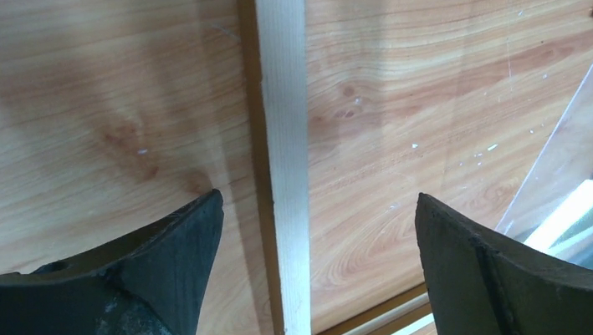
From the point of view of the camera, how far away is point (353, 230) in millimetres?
208

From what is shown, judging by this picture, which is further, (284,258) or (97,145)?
(284,258)

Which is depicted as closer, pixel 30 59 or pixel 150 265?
pixel 150 265

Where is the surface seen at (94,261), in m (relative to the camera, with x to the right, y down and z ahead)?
(-0.044, 0.021, 0.082)

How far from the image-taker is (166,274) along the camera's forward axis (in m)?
0.098

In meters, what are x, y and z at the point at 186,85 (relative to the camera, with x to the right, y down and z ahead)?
(-0.039, -0.029, 0.131)

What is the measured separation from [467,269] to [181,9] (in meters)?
0.118

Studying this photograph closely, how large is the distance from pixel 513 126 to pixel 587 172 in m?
0.149

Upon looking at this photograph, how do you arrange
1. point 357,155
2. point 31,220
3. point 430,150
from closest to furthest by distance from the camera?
point 31,220 → point 357,155 → point 430,150

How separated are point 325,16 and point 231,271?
0.127 metres

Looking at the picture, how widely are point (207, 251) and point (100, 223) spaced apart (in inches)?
1.77

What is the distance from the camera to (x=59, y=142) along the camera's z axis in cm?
12.3

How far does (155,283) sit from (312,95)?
95 mm

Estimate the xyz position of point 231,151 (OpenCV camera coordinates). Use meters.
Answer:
(-0.027, -0.007, 0.151)

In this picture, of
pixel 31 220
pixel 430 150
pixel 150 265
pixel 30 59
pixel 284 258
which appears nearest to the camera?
pixel 150 265

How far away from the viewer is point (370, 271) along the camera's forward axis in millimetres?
235

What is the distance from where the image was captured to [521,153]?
0.245 m

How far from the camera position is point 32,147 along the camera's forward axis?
0.121 m

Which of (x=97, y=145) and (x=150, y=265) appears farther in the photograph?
(x=97, y=145)

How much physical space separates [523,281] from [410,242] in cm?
17.4

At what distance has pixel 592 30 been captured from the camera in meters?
0.214

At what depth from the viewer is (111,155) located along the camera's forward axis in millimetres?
132

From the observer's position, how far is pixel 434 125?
19.5cm
